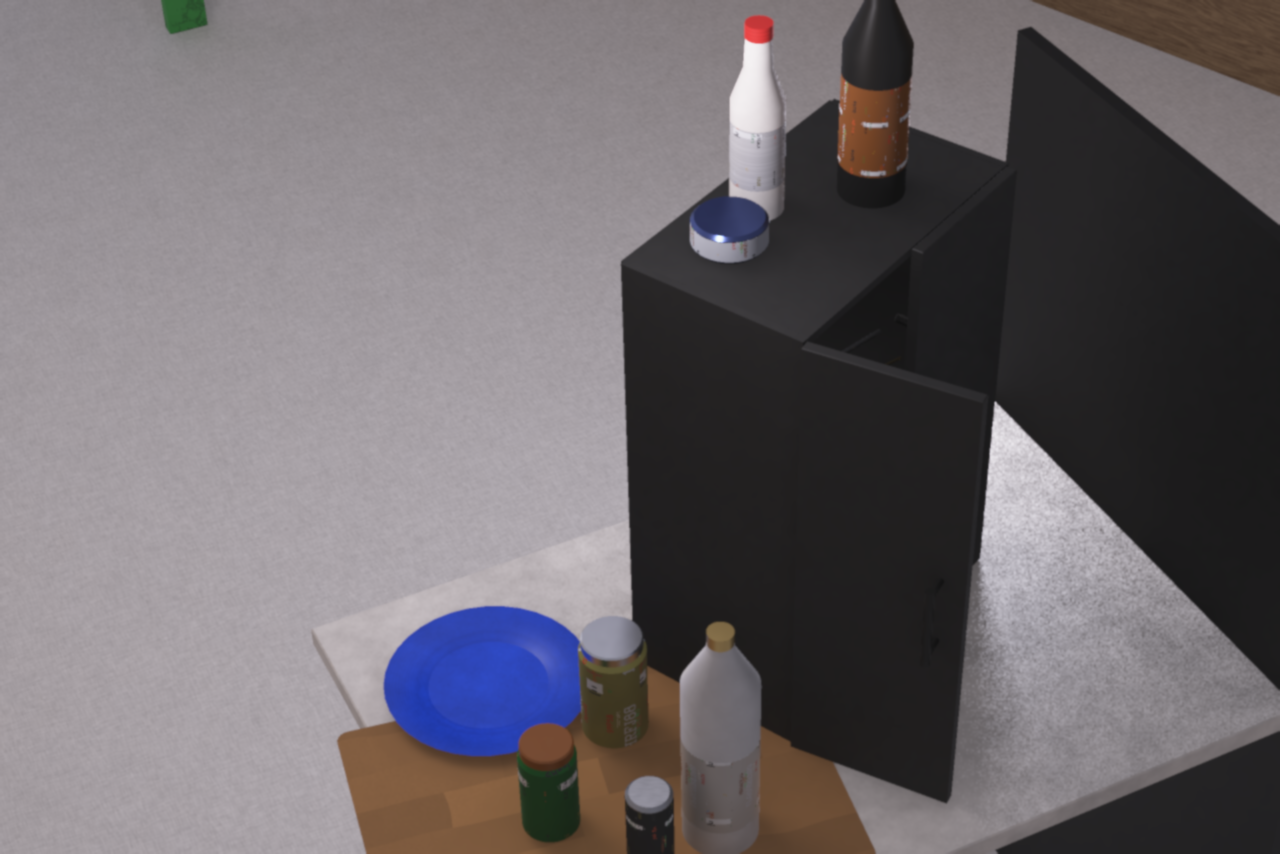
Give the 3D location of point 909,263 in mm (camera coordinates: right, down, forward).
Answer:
(322, -195, 2833)

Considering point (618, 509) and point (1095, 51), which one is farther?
point (1095, 51)

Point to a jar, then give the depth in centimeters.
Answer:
(548, 783), 262.0 centimeters

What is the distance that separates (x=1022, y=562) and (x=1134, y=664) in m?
0.217

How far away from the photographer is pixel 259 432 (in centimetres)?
457.2

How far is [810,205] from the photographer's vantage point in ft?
8.575

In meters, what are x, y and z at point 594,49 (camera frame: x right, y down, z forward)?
(-0.109, -0.900, 5.656)

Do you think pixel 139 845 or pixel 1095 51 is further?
pixel 1095 51

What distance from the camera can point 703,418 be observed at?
101.79 inches

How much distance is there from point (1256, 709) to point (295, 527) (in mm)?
2059

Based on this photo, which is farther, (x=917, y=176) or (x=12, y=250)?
(x=12, y=250)

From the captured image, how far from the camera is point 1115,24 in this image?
18.531ft

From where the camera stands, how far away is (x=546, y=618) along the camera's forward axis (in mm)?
2951

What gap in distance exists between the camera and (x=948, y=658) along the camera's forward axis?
8.457 ft

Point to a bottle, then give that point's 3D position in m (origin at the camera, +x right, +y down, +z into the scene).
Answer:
[720, 746], at (0.087, 0.344, 2.553)

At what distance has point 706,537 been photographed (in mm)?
2694

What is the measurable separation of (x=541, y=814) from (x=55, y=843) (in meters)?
1.418

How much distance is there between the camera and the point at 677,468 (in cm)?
266.0

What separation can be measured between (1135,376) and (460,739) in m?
0.940
